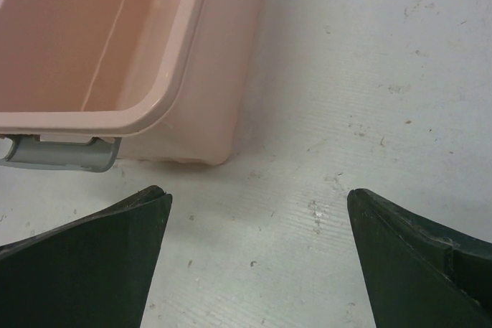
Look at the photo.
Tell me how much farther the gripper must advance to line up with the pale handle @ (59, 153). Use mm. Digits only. 64
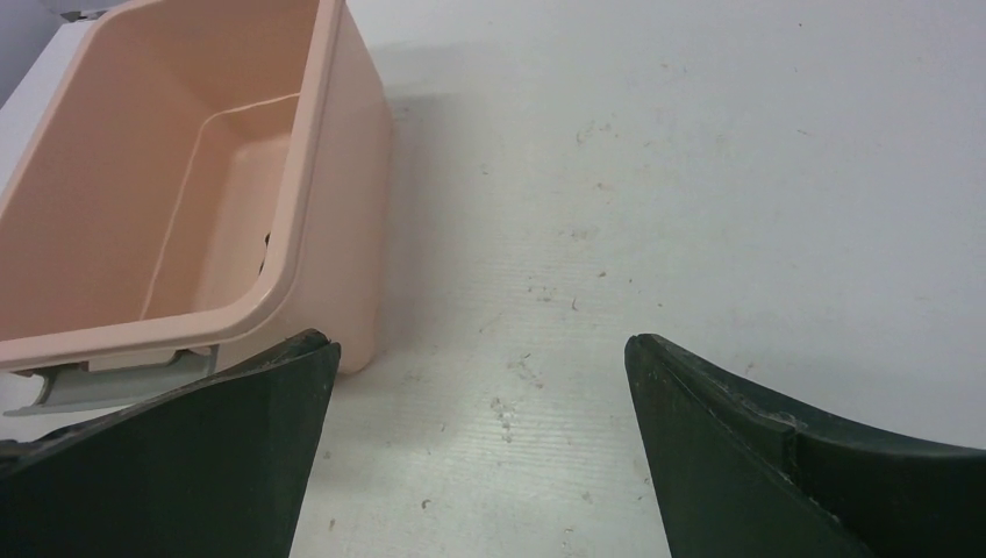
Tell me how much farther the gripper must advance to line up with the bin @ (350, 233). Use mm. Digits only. 145
